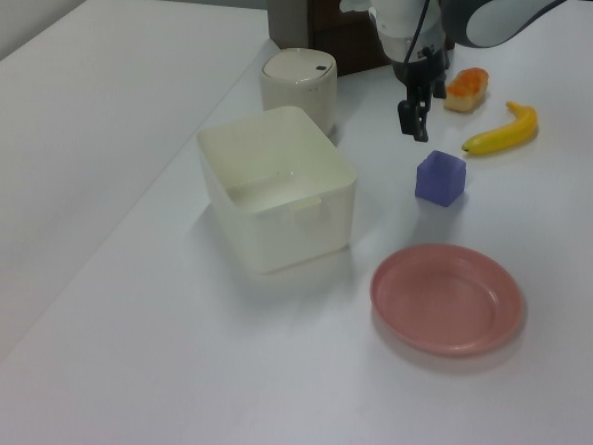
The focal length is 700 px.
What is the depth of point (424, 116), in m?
1.05
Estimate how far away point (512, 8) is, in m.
0.80
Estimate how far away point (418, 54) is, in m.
0.95
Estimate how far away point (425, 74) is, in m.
0.99
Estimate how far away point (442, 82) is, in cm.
110.0
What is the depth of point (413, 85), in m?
1.01
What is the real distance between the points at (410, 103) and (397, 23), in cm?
13.9
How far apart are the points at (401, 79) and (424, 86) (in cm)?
3.8
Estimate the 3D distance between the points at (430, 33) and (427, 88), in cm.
12.0
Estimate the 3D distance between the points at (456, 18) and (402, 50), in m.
0.14
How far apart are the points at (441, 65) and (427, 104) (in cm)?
6.6
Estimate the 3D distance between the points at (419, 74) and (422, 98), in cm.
5.1
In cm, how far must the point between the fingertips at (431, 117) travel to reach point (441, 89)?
4.7
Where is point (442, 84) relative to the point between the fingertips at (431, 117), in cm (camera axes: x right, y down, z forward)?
1.6, -5.2, -1.0
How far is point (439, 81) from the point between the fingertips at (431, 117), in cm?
5.7
